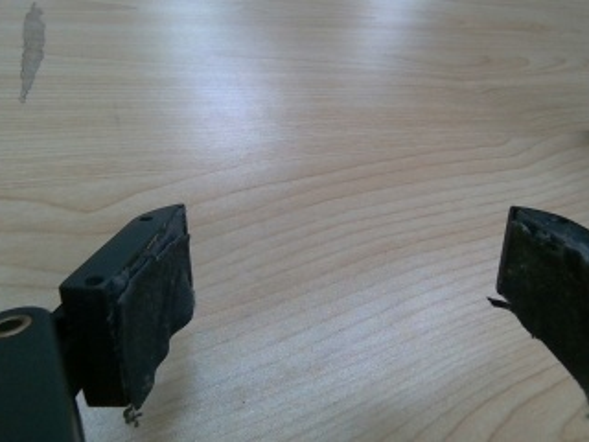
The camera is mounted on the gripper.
In the real scene, the point at (41,81) and the point at (501,89) are separated by 27.4cm, point to point.
Depth comparison of the point at (335,207) and the point at (299,395): the farther is the point at (335,207).
Depth-wise, of the point at (41,81) and the point at (91,326), the nearer is the point at (91,326).
